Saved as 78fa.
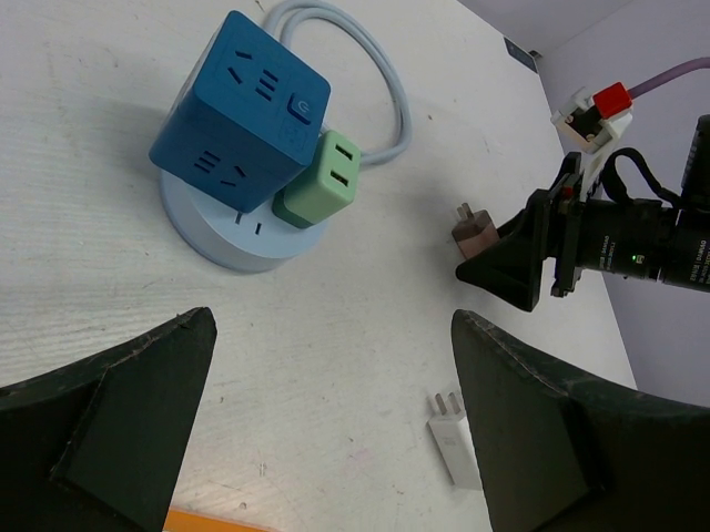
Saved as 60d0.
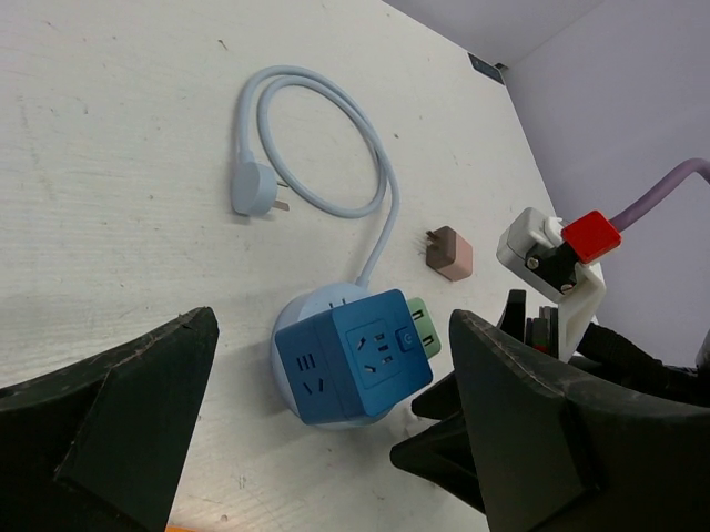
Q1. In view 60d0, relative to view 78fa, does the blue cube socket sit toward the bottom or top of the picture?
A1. Bottom

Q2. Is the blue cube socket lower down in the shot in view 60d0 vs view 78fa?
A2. Yes

